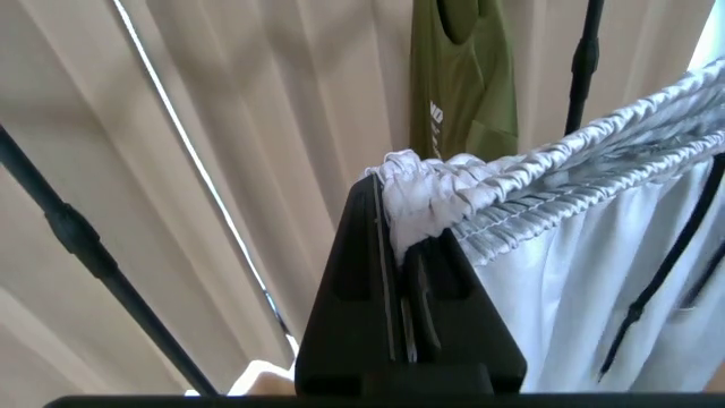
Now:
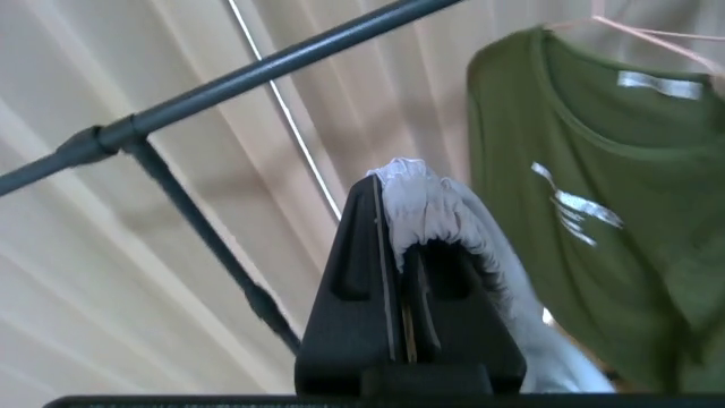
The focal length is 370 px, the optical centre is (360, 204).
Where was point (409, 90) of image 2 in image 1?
[277, 15]
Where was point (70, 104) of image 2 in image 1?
out of view
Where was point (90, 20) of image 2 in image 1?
out of view
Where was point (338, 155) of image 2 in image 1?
[194, 86]
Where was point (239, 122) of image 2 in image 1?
[53, 19]
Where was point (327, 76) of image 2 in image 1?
out of view
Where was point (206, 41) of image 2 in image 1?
out of view
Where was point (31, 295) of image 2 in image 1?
out of view
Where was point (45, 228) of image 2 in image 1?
out of view
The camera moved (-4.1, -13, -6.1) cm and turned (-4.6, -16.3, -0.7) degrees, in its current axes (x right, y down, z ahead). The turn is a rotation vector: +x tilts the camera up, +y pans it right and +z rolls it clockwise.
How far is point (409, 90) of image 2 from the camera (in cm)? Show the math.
In image 1: (277, 15)
Lens distortion: small
Corrected for the turn = (277, 15) rotated by (4.6, 16.3, 0.7) degrees = (385, -20)
Parallax in y = -20 - 90 = -110 px
Pixels from centre = -20 - 204 = -224 px
Depth = (focal length * move down - pixels from centre * move ahead) / parallax = (370 * (-13) - (-224) * (-6.1)) / (-110) = (-4810 - 1366.4) / (-110) = -6176.4 / (-110) = 56.1 cm
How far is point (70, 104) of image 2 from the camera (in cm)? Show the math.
In image 1: out of view, so can't triangulate
Estimated depth ≈ 49.3 cm
